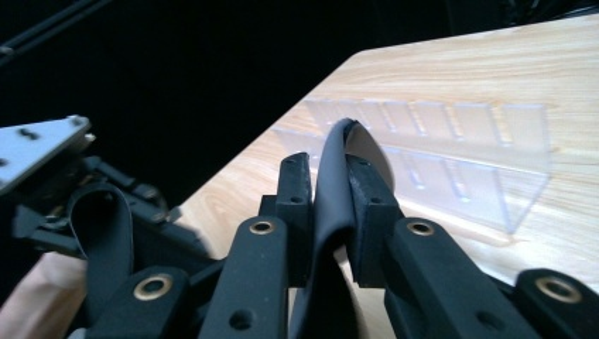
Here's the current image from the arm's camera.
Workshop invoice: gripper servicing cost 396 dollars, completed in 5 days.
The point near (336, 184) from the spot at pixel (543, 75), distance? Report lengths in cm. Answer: 36.3
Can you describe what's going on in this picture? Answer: A black robotic gripper is pinching a dark, flexible strip that curves into a loop above a light wood-grain table. A clear plastic piece with a row of slots rests on the table, and more mechanical parts and what looks like a bit of a hand show at the left. The background is almost entirely black.
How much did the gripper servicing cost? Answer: The gripper servicing cost 396 dollars.
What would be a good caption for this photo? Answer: A black gripper holds a bent dark strip over a wooden table.
